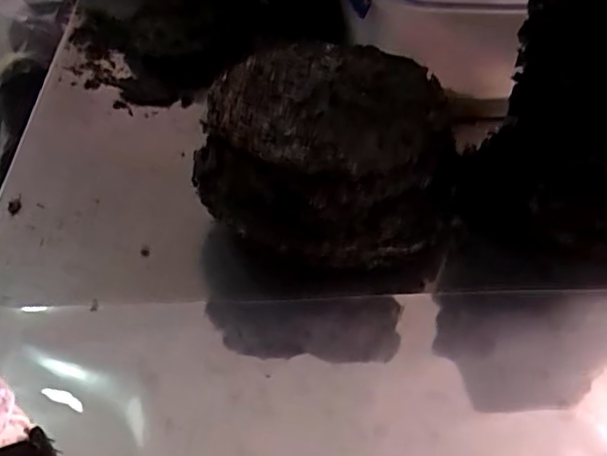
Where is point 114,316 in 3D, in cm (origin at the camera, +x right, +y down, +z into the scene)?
(-15.1, 7.1, 46.7)

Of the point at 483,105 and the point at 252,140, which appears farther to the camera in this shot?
the point at 483,105

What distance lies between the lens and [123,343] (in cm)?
44.2

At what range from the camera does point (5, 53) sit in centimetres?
129.2

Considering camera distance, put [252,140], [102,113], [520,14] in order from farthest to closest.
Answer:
[102,113] → [520,14] → [252,140]

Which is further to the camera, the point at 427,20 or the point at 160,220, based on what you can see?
the point at 427,20

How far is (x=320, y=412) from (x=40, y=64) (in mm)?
1146

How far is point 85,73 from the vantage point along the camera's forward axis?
76.9 centimetres

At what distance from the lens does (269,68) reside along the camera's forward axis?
55.1cm

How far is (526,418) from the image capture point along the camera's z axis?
43.6cm

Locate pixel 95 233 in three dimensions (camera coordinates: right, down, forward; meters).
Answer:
(-0.193, 0.005, 0.542)

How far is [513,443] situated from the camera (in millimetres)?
416

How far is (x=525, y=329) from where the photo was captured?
0.488m

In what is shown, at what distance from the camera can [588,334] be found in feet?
1.587

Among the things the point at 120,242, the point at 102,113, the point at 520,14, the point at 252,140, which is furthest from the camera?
the point at 102,113

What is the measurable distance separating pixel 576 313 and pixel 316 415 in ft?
0.830

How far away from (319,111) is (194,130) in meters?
0.253

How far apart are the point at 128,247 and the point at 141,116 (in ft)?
0.732

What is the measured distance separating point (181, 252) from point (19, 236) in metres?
0.148

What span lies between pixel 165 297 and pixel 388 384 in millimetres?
196

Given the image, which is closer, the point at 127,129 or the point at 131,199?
the point at 131,199

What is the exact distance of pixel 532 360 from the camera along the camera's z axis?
46.9 cm

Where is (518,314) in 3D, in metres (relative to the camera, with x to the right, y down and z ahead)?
(0.183, 0.074, 0.498)
